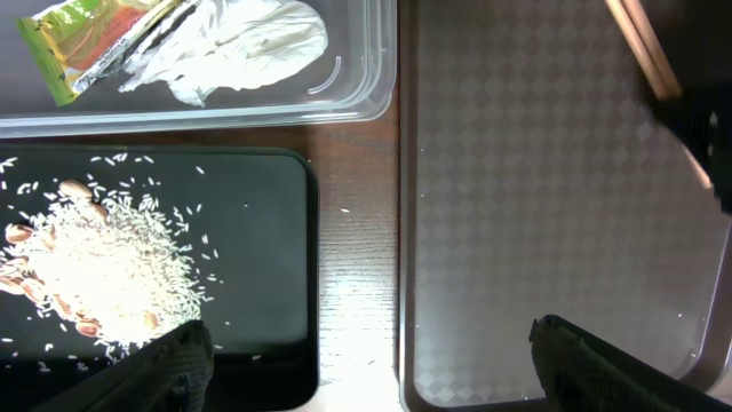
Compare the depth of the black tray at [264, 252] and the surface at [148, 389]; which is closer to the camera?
surface at [148, 389]
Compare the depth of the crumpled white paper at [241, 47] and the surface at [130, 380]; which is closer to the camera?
surface at [130, 380]
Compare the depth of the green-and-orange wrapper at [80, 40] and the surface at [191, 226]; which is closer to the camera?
green-and-orange wrapper at [80, 40]
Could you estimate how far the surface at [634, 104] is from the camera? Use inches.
10.9
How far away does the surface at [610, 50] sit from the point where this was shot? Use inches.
10.5
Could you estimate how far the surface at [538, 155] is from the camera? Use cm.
27.8
